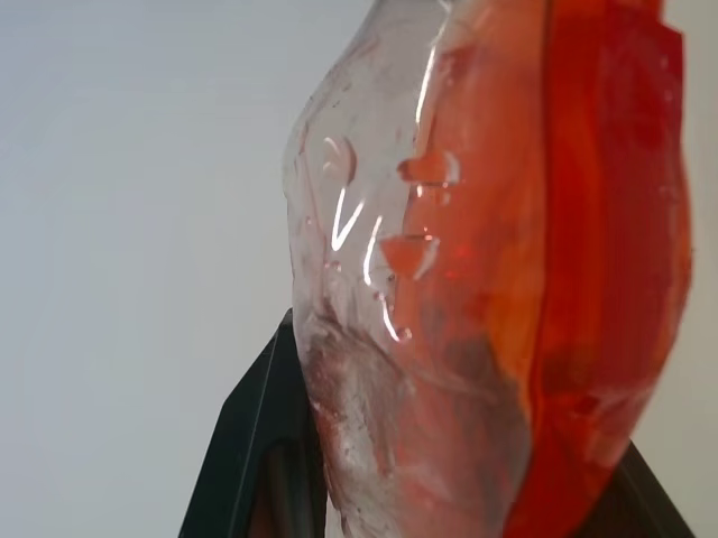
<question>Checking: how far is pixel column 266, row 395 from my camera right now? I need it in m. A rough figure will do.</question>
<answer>0.07m.</answer>
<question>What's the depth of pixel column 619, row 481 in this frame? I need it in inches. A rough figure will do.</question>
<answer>3in.</answer>
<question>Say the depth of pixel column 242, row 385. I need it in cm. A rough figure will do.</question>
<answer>7cm.</answer>
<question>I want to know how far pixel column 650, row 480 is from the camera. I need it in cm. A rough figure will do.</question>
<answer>7cm.</answer>
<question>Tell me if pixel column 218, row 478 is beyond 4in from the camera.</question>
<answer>No.</answer>
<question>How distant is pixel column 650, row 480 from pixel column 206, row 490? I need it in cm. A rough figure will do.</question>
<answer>7cm.</answer>
